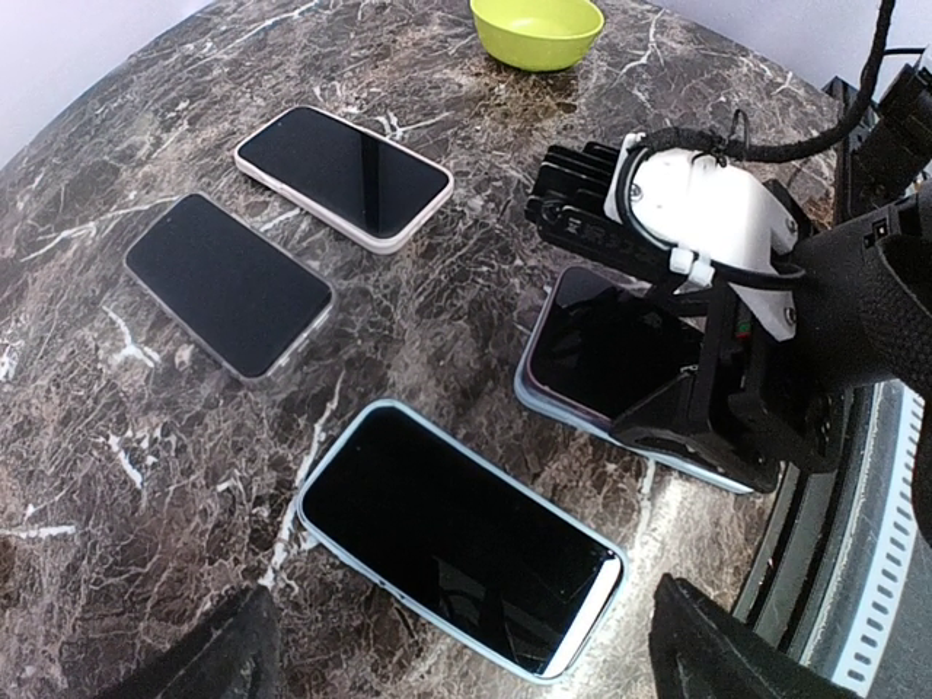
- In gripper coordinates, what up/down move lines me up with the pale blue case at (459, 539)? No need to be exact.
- 3 inches down.
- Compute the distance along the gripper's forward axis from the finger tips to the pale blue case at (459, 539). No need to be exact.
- 4 inches.
